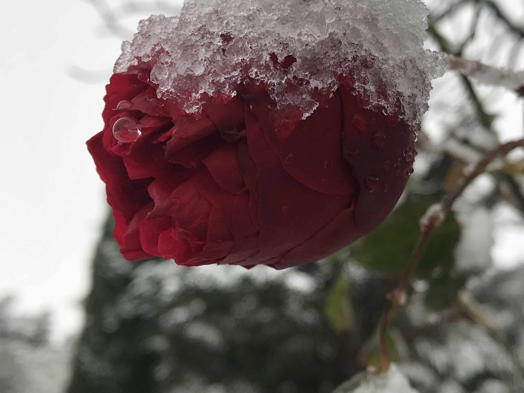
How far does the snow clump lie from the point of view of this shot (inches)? ~5.6 inches
